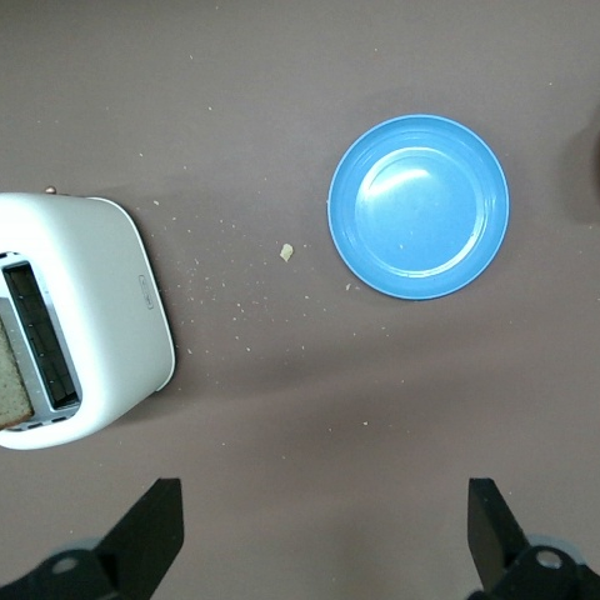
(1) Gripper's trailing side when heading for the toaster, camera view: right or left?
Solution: right
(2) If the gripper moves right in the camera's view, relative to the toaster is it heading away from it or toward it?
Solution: away from it
